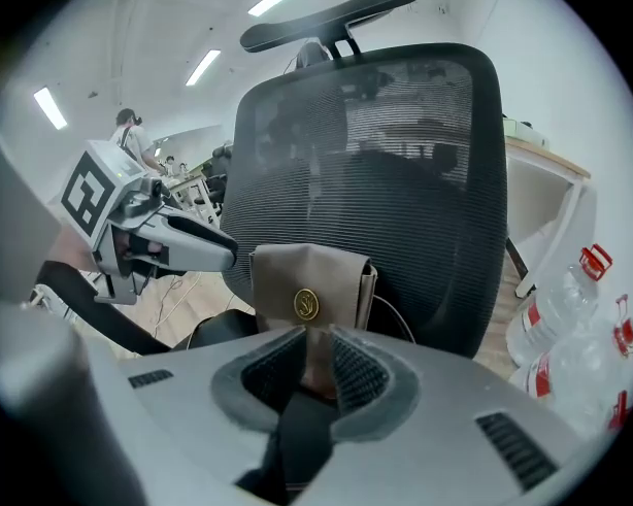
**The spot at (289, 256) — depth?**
about 17.1 cm

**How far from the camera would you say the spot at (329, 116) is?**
about 19.3 cm

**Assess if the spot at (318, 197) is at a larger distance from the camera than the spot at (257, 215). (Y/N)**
N

